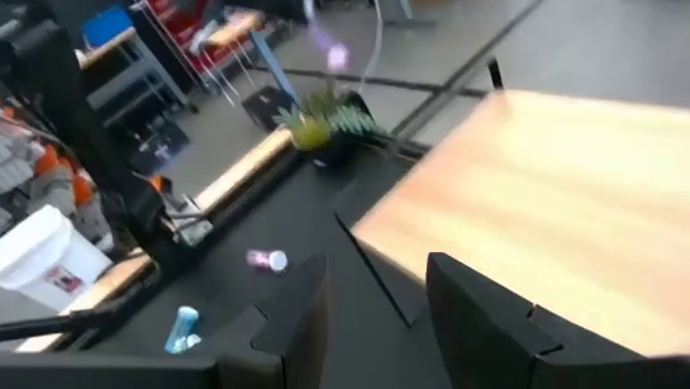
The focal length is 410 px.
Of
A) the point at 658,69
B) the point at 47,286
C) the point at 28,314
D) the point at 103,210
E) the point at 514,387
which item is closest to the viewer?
the point at 514,387

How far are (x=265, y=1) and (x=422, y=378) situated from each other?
35.9 centimetres

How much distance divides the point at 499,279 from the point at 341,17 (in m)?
4.488

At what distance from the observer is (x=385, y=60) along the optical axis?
3.062 meters

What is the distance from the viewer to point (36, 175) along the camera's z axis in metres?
2.410

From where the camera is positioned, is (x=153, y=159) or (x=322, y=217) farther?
(x=153, y=159)

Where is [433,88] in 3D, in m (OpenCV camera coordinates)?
(0.530, -0.639, 2.477)

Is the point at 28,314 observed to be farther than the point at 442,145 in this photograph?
Yes

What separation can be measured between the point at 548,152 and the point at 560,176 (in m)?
0.027

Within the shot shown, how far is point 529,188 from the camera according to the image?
0.937 ft

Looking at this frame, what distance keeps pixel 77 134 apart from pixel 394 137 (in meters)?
0.442

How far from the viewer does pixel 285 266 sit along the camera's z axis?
1.854 feet

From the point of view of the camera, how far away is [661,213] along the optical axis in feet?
0.758

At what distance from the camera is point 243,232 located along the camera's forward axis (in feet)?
2.227

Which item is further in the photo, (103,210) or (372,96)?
(372,96)

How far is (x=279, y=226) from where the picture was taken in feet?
2.123

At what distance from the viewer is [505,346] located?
66 mm

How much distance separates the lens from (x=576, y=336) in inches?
2.46

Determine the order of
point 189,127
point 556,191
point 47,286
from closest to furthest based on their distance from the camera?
point 556,191 → point 47,286 → point 189,127

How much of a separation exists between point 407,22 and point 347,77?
749 millimetres

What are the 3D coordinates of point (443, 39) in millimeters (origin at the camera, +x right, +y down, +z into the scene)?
(684, -1074, 2864)

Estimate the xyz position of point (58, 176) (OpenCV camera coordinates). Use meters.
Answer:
(-1.826, -0.114, 2.550)

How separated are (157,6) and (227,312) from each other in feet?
13.874
